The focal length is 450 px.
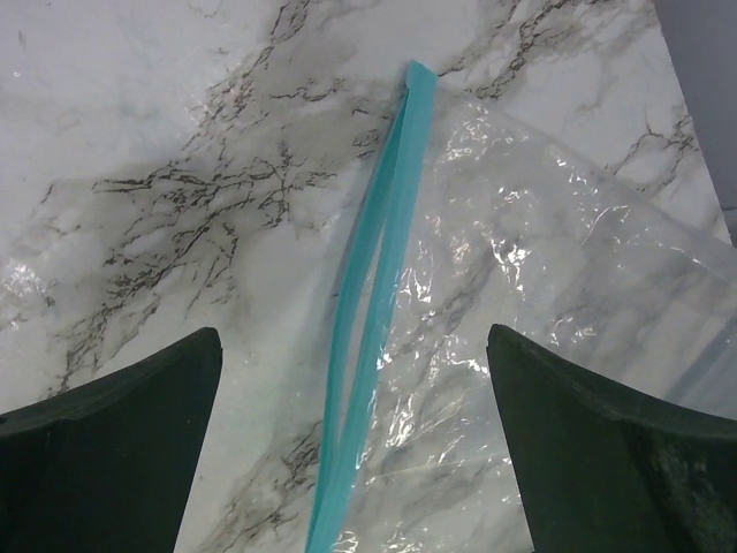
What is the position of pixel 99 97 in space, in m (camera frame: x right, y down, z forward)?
(-0.103, -0.069, 0.170)

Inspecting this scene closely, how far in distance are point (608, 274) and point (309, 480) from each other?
22.9cm

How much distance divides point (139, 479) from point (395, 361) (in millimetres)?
164

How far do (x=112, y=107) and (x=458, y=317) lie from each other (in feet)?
0.635

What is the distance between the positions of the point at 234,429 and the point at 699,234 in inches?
13.51

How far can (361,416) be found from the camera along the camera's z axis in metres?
0.198

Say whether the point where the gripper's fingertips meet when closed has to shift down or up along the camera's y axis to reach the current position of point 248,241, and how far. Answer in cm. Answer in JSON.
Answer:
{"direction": "up", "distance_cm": 3.7}

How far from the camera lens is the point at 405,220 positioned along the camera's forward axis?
8.02 inches

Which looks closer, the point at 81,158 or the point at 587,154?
the point at 81,158

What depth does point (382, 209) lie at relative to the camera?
224mm

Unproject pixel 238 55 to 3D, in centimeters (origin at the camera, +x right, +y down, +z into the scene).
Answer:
(-5.5, -9.2, 18.5)

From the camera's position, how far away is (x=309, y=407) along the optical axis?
233 millimetres

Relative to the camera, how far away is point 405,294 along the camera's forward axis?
24.1 cm

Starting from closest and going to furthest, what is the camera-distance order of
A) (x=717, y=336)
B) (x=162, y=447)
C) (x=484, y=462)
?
(x=162, y=447) → (x=484, y=462) → (x=717, y=336)

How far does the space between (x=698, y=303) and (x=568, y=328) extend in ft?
0.440

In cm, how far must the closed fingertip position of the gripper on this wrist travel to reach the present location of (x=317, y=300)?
7.7

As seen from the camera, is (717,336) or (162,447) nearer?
(162,447)

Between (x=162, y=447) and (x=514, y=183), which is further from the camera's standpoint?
(x=514, y=183)

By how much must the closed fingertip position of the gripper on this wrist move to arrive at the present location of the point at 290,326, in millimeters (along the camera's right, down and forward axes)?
(-33, 3, 71)

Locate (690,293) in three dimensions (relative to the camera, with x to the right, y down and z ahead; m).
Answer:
(0.242, 0.011, 0.339)

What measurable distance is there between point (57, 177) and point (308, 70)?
109 millimetres

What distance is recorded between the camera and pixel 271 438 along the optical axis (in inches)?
9.00

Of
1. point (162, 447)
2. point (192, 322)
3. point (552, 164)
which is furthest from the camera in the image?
point (552, 164)

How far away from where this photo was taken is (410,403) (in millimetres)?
258

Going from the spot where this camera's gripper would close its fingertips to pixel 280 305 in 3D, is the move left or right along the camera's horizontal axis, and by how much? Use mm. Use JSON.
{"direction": "left", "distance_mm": 37}

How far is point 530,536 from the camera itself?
109mm

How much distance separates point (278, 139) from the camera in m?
0.199
